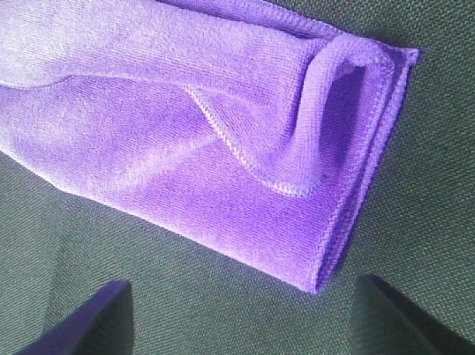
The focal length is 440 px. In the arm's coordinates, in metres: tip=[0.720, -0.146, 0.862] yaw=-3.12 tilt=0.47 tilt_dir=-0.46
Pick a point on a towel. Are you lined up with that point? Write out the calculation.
Towel: at (230, 122)
Where the gripper would land: (333, 219)
Offset right in the picture ≈ -0.047 m
Offset up in the picture ≈ 0.052 m
Picture right, in the arm's axes = (cos(yaw), sin(yaw)) = (cos(-3.12), sin(-3.12)) = (-1.000, -0.022)
Picture up, in the arm's axes = (-sin(yaw), cos(yaw)) = (0.022, -1.000)
Move = offset right × picture right + offset up × picture up = -0.047 × (-1.000, -0.022) + 0.052 × (0.022, -1.000) = (0.048, -0.051) m
Target = tip + move = (0.720, -0.146) + (0.048, -0.051) = (0.768, -0.197) m
Distance to move = √(0.048² + (-0.051)²) = 0.070 m
Lined up (within 0.02 m)? 0.070 ≥ 0.02, so no
